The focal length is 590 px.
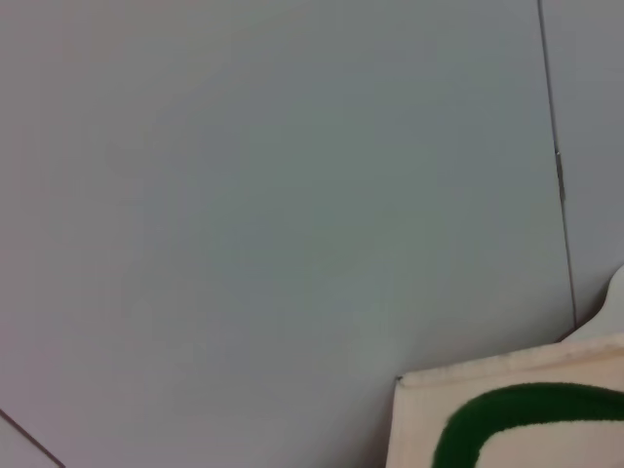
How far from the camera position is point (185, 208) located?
1.088 feet

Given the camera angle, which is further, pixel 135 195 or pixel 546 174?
pixel 546 174

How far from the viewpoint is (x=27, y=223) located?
0.298 meters

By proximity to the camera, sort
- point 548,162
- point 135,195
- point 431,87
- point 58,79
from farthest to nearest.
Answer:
point 548,162 > point 431,87 > point 135,195 > point 58,79

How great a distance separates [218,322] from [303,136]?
12.8cm

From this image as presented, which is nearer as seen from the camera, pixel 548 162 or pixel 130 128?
pixel 130 128

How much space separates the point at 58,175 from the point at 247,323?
5.93 inches

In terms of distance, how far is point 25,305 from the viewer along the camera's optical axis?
1.033 feet

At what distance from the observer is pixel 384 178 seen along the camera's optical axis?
1.245 feet

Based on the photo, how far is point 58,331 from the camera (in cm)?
32.9

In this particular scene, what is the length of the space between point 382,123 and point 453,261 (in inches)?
5.27

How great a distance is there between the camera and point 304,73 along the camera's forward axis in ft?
1.067

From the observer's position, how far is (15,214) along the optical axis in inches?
11.54

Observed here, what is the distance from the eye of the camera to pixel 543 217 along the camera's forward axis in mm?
457

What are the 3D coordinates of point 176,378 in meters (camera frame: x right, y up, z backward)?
(-0.082, -0.091, -0.381)

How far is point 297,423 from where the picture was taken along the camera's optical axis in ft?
1.469

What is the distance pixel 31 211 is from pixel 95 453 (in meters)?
0.171

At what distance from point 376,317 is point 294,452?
0.416 feet

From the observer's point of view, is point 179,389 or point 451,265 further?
point 451,265

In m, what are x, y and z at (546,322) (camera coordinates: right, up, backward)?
(0.208, -0.074, -0.518)

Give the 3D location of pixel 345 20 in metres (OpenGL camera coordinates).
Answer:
(0.022, 0.116, -0.321)

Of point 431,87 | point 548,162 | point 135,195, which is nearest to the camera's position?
point 135,195

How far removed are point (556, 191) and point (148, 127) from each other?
12.03 inches
